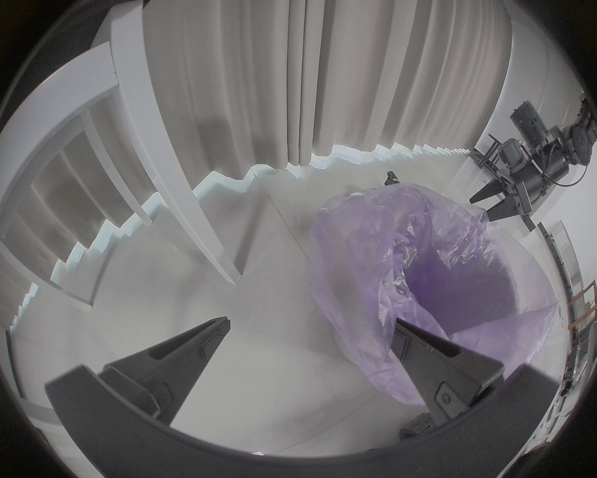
Does the point at (381, 133) lie beyond 1000 millimeters of the camera? No.
Distance of the point at (362, 100) from the lens? Report lengths in mm. Leave out the unit. 490
Checking: how far is the point at (372, 175) from the point at (201, 347)? Report lengths in mm. Leave out the unit. 736
Tell me the distance from the viewpoint to the point at (372, 175). Report lengths in mm. Leave out the unit. 616
Is it more than 1200 millimeters from the camera to the point at (286, 187)? No.
distance from the point at (286, 187) to the point at (362, 100)? Report lengths in mm. Leave out the unit. 487
What distance separates the point at (203, 201) from the camera? Report lengths in mm. Leave out the unit. 468
Estimate the camera's range to the point at (256, 343). Report lengths in mm. Leave out the unit. 265
